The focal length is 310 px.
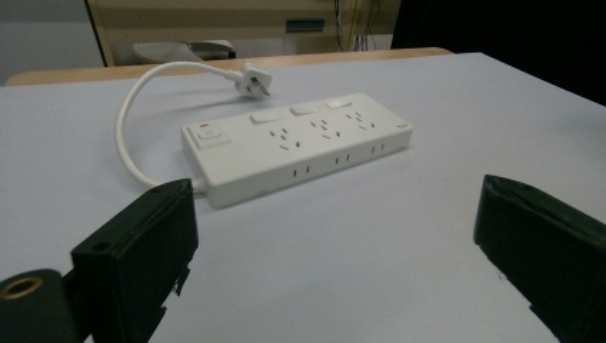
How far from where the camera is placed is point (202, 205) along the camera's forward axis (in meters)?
0.238

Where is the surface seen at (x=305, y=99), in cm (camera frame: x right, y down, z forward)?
(0.2, -9.2, 39.5)

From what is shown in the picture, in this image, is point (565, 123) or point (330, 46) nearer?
point (565, 123)

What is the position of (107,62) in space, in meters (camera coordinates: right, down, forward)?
(-0.808, -0.453, 1.272)

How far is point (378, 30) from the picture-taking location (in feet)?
5.849

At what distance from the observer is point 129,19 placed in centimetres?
124.4

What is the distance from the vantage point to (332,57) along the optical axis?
58.6 cm

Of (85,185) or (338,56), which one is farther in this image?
(338,56)

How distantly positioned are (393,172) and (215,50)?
2.077m

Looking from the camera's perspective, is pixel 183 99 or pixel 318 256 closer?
pixel 318 256

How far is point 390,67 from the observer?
519mm

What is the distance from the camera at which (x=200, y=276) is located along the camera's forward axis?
192 mm

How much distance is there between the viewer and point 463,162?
324mm

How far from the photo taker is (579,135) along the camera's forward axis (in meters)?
0.405

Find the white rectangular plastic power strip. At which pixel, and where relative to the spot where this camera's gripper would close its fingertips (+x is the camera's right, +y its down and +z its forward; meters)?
(297, 146), offset (-0.014, -0.029, 0.156)

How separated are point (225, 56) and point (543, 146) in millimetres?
2098

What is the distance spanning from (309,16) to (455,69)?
3.975 feet

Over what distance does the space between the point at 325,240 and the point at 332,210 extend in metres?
0.032
